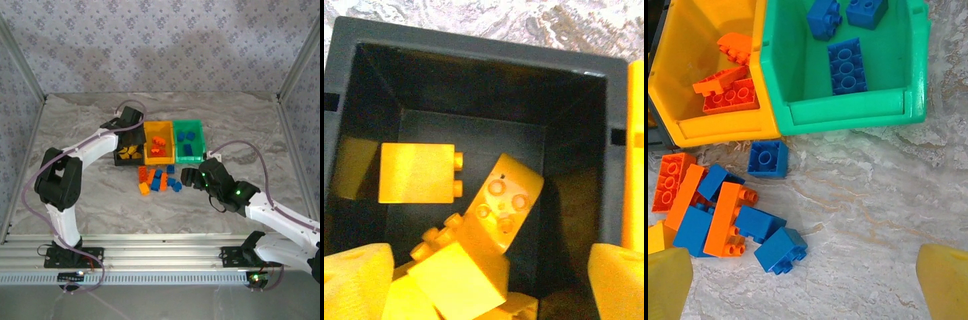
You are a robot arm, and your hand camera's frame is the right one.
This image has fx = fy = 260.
Is the target, the single blue brick at (768, 159), left or right of where the fingers are? left
Is the target, the yellow bin at (688, 60), left or right of where the fingers are? left
Is the target, the green bin at (847, 110), left or right of where the fingers are? right
What is the depth gap between the gripper fingertips and the yellow bin at (688, 60), along the approach direction only, in metres? 0.235
From the fingertips, how far forward (along the gripper axis) is the green bin at (847, 110), in metres? 0.137
how far ahead along the gripper direction is the single blue brick at (768, 159)
[metres] 0.162
